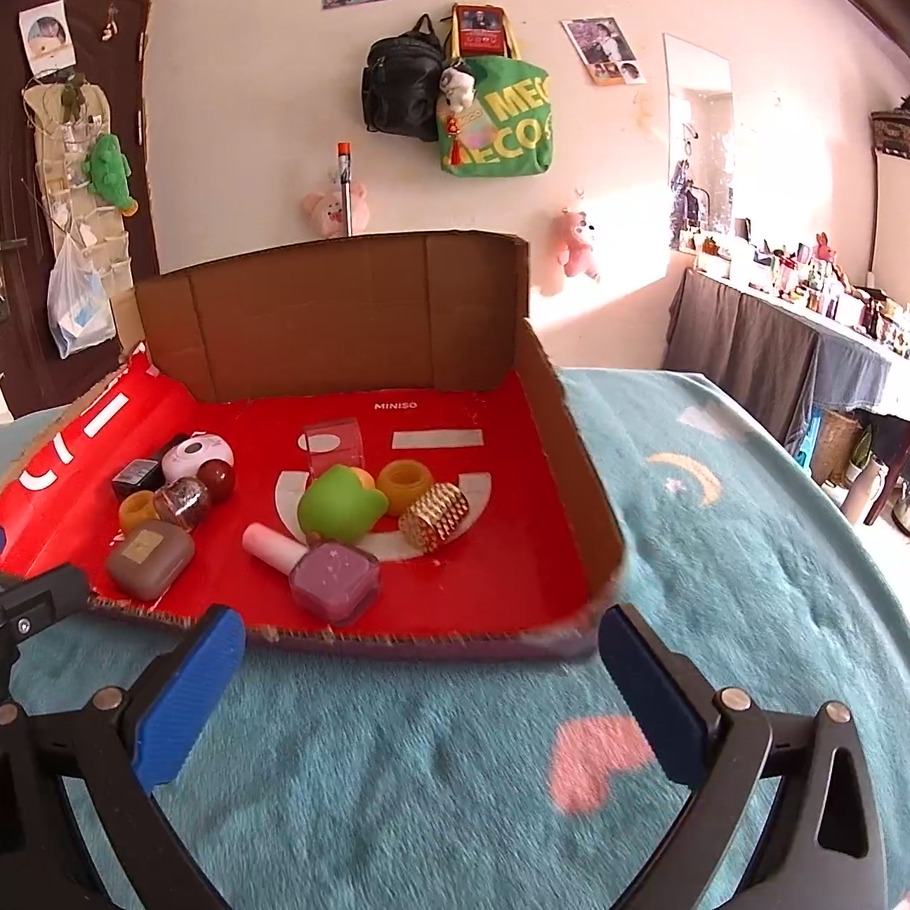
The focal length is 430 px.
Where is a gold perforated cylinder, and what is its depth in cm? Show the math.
Location: (439, 512)
Opposite edges: (408, 541), (462, 492)
Size in pixels = sqrt((462 - 408)^2 + (541 - 492)^2) = 73 px
Actual size: about 3.8 cm
Distance from the camera = focal length * actual size / size in pixels = 430 * 3.8 / 73 = 22.4 cm
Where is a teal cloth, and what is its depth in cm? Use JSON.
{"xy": [331, 781], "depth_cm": 13.3}
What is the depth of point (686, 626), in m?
0.175
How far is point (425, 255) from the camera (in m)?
0.299
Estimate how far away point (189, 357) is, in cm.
35.8
